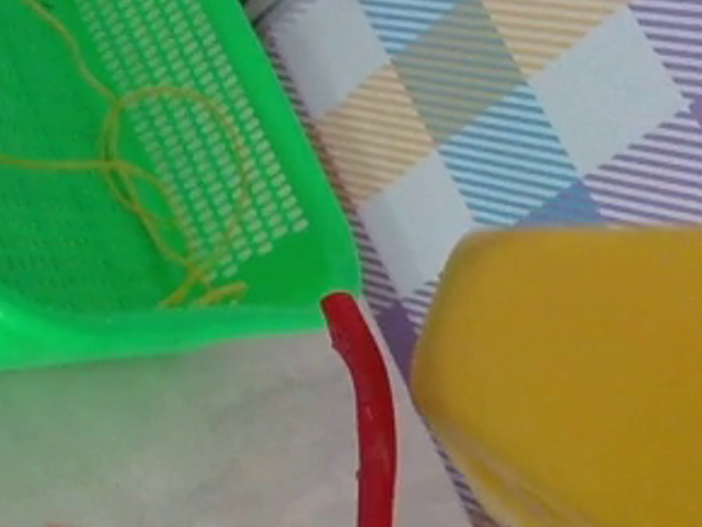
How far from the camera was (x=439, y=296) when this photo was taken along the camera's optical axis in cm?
7.3

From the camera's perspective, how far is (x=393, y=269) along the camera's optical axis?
2.574 ft

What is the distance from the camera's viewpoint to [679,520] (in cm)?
6.0

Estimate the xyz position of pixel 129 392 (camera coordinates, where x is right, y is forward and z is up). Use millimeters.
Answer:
(-109, 469, -65)

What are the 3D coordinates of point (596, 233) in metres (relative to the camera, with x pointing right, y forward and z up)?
(0.017, 0.068, 0.002)

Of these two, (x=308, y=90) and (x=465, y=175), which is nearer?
(x=465, y=175)

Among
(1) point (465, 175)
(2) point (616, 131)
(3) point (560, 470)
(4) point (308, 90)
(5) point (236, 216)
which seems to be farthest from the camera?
(4) point (308, 90)

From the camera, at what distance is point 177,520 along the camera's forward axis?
44.5 centimetres

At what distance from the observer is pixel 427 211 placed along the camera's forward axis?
2.526 ft

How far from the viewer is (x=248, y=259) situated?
52.7 centimetres

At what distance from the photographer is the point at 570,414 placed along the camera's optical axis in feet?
0.214

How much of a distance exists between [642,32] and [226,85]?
1.019 ft

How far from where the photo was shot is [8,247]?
45.6 centimetres

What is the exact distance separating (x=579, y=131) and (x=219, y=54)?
0.284 metres

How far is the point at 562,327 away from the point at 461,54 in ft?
2.352

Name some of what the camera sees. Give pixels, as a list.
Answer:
- thin red cable [369, 525]

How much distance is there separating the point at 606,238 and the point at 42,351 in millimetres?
316

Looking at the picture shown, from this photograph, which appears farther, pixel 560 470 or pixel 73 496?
pixel 73 496
